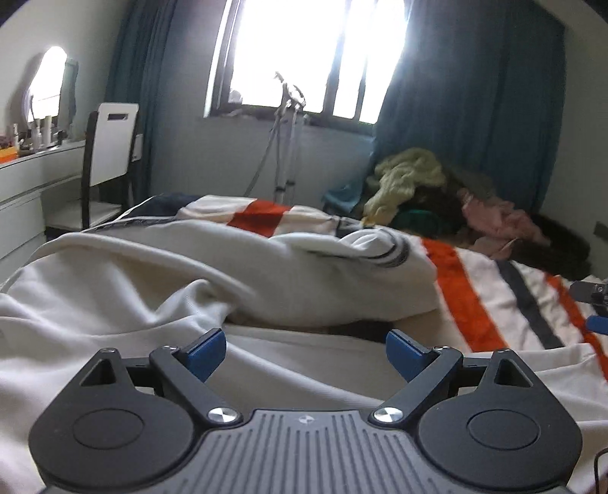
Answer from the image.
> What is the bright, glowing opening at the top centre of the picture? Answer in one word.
Window
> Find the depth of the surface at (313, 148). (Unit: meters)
~1.57 m
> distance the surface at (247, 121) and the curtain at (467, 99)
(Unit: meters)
~1.36 m
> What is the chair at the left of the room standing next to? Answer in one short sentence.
The chair is next to a white dressing table.
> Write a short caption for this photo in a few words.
Gripper over a bed in a bedroom
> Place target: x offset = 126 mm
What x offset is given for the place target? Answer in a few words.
126 mm
